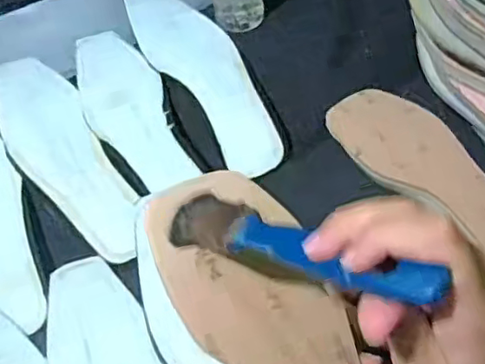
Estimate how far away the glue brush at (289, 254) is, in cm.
25.9
